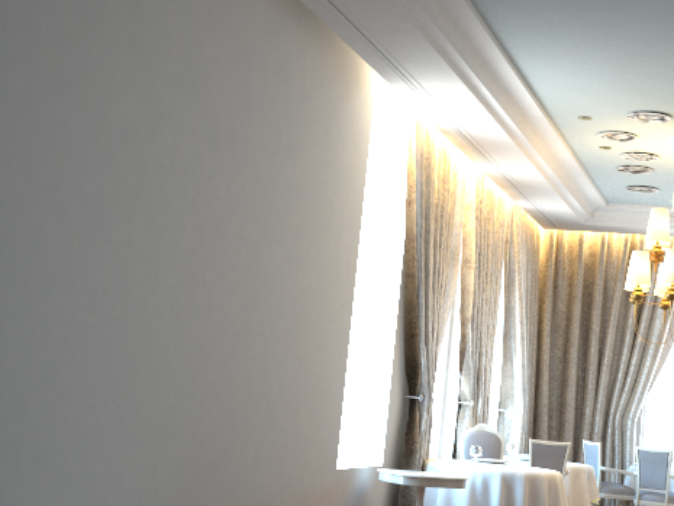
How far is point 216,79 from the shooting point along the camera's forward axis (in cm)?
827

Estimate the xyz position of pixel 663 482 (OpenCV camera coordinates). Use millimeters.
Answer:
(3933, 2769, 15260)

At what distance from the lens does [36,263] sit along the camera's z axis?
21.2ft

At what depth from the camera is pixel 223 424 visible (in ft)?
28.6

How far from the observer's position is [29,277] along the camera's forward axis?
21.1 ft

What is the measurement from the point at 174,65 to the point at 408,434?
6003 millimetres

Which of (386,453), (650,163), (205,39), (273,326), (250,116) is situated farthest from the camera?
(650,163)

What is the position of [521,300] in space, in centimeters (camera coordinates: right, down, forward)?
(243, 63, 1686)

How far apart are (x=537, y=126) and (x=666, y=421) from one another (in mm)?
12930

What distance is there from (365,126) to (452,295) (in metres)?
3.22

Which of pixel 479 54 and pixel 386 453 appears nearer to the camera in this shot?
pixel 479 54

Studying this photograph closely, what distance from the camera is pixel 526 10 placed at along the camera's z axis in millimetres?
9393

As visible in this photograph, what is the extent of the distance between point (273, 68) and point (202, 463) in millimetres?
2774

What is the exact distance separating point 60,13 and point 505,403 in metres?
11.8

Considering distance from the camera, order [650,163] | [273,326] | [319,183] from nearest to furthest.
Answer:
[273,326]
[319,183]
[650,163]

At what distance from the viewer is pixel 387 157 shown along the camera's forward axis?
41.6ft

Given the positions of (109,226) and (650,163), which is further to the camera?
(650,163)

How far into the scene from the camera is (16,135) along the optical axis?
6236 mm

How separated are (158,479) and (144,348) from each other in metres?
0.85

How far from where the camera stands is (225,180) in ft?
27.8

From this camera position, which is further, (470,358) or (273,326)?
(470,358)

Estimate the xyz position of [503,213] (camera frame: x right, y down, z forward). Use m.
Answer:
(2.11, -0.50, 16.18)

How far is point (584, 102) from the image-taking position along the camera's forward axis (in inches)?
468
